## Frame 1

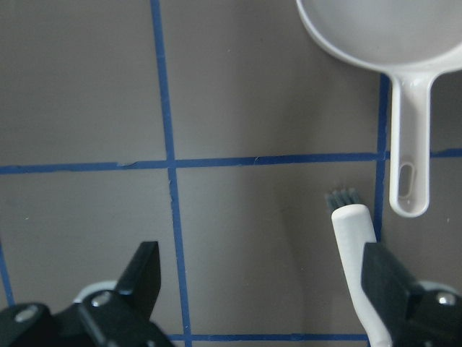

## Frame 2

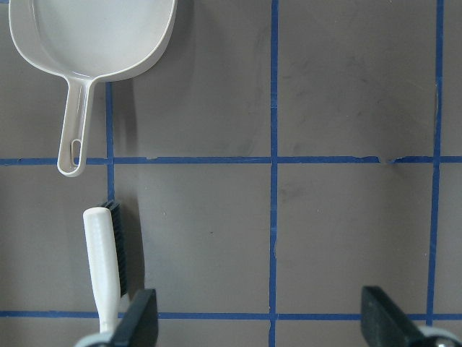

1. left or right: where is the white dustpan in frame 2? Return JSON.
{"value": "left"}
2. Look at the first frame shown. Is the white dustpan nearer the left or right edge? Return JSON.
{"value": "right"}
